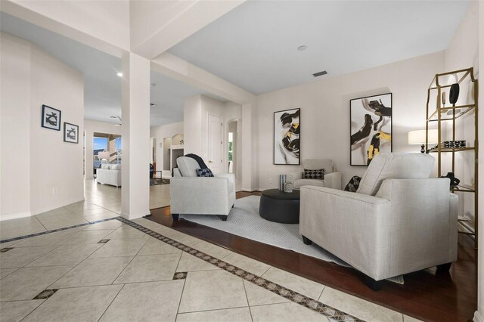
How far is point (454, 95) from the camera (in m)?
2.44
